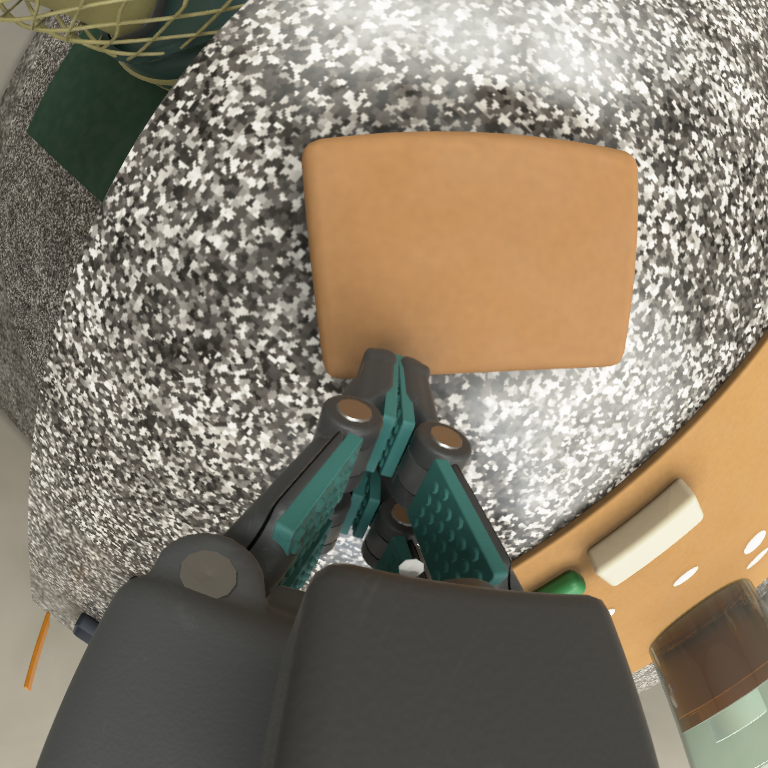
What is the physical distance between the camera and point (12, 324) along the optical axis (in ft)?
3.037

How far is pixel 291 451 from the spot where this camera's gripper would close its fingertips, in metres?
0.088

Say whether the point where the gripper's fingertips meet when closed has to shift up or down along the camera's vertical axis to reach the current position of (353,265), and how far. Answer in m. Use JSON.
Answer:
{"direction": "up", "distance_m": 0.061}

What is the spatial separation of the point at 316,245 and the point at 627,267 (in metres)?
0.128

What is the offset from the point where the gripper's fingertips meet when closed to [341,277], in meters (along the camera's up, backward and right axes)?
(0.057, -0.001, -0.013)

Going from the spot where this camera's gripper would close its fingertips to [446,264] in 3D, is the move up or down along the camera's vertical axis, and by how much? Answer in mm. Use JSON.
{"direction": "up", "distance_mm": 62}

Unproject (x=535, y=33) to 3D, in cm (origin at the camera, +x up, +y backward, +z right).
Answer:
(16.1, -10.8, 7.0)

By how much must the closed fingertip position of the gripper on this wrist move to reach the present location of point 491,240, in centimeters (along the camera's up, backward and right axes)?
(7.1, 0.7, 4.3)

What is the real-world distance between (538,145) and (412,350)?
0.096 metres

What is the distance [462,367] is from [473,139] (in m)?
0.090

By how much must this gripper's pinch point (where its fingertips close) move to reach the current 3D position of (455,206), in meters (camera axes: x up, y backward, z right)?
(0.081, 0.011, 0.029)

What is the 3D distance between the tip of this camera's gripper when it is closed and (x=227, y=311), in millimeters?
97

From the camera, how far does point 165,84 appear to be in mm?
542

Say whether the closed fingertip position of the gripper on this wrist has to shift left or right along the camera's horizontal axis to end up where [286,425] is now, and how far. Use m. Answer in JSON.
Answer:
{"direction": "left", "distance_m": 0.050}

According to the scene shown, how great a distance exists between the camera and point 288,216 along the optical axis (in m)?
0.151

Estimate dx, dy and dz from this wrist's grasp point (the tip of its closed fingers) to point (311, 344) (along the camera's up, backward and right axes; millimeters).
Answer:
(36, -42, -32)

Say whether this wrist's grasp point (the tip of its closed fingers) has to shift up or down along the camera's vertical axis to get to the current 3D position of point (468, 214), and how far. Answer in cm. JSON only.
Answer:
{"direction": "up", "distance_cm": 7.9}

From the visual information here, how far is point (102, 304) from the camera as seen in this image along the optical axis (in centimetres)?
16.8

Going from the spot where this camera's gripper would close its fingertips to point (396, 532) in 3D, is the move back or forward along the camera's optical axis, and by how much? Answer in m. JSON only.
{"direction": "back", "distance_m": 0.034}

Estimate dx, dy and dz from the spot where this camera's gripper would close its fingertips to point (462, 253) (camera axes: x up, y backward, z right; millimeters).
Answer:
(66, 4, 32)
